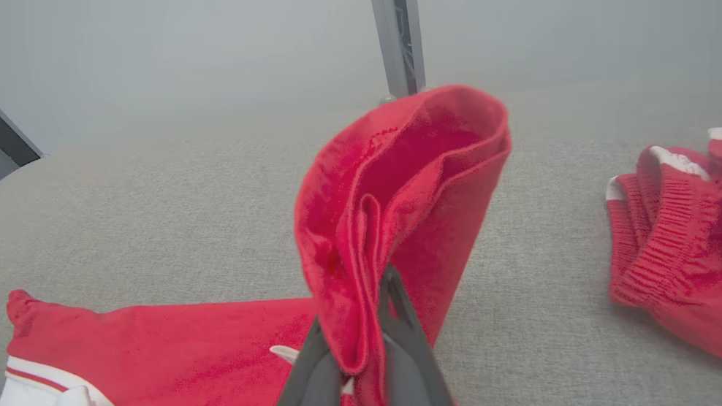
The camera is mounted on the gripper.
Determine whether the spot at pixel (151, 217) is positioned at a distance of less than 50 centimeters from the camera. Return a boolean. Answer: true
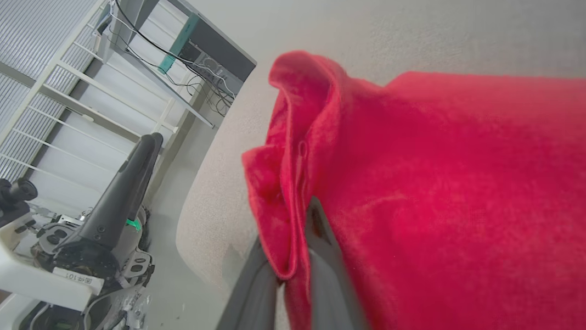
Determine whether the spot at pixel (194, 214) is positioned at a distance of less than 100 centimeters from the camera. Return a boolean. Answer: true
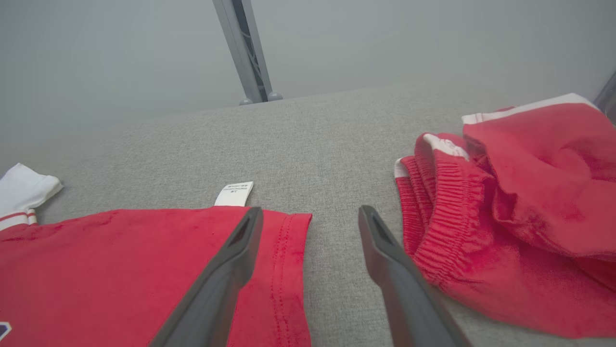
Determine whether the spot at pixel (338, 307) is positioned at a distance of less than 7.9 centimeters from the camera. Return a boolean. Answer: false
